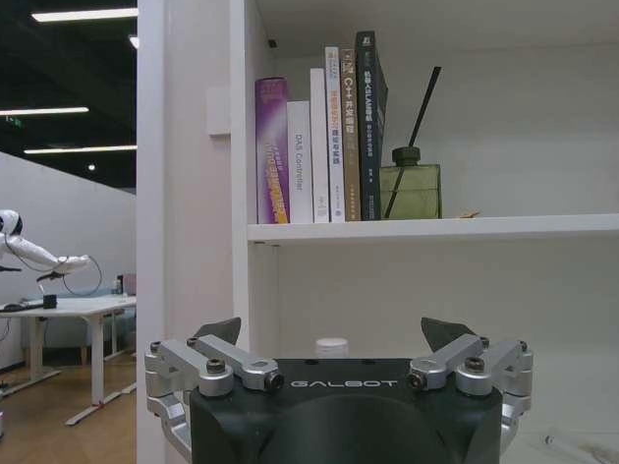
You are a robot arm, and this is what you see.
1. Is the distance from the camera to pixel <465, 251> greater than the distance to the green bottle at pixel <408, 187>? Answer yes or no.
Yes
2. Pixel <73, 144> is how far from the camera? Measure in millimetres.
About 6225 millimetres from the camera.
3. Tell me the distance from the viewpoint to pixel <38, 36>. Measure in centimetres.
412.4 centimetres or so.
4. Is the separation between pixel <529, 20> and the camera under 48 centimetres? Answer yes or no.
No
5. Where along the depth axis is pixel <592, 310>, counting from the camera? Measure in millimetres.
About 650 millimetres.
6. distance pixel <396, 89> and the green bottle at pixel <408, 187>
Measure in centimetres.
roughly 23.7 centimetres
